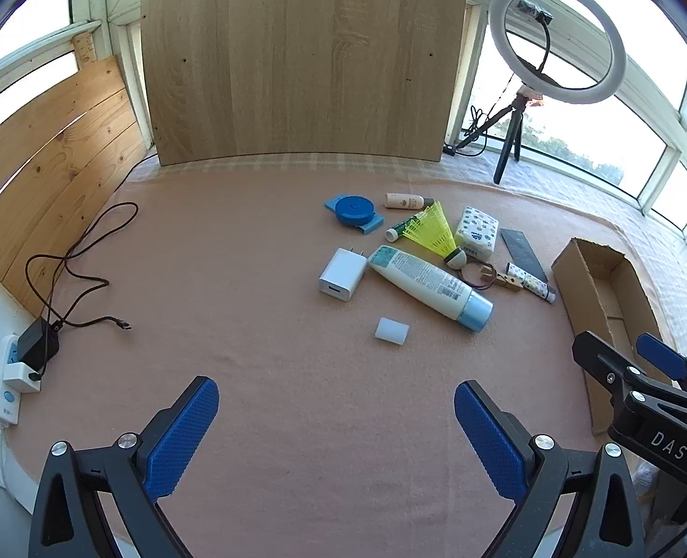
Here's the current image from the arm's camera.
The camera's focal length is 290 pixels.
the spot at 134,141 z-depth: 44.9 centimeters
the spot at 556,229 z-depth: 41.1 centimeters
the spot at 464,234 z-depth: 33.2 centimeters
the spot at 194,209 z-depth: 37.6 centimeters
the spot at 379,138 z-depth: 46.8 centimeters
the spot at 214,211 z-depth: 37.3 centimeters
